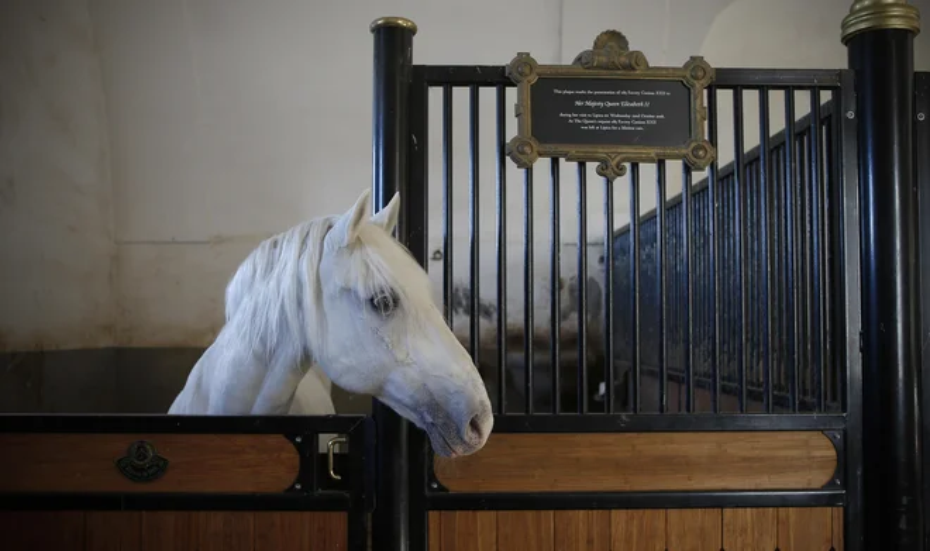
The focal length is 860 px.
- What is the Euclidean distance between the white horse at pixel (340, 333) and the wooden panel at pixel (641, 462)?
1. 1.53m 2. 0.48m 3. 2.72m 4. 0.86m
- 4
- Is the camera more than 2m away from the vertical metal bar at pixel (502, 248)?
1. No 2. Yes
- 2
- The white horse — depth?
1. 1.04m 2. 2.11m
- 2
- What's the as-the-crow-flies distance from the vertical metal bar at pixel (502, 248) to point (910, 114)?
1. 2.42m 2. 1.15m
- 2
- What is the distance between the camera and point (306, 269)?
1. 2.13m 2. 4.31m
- 1
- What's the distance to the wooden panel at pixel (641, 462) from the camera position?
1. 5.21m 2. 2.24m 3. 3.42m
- 2
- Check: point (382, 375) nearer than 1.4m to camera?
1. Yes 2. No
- 2
